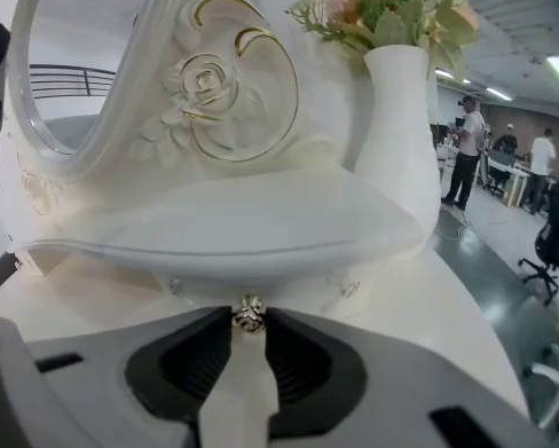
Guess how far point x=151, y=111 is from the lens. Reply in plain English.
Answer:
The range from the camera to point x=151, y=111 is 14.0cm.
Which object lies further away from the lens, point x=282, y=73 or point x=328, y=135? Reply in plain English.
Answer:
Of point x=282, y=73 and point x=328, y=135, the one farther from the camera is point x=328, y=135.
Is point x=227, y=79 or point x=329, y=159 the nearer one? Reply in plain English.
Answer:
In this photo, of point x=227, y=79 and point x=329, y=159, the one closer to the camera is point x=227, y=79.
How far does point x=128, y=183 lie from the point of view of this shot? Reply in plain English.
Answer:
Point x=128, y=183 has a depth from the camera of 18.5cm.
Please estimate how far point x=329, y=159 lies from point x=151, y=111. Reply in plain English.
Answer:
As the crow flies, point x=329, y=159 to point x=151, y=111 is 20.2cm.
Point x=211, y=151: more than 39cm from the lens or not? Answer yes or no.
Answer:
No.
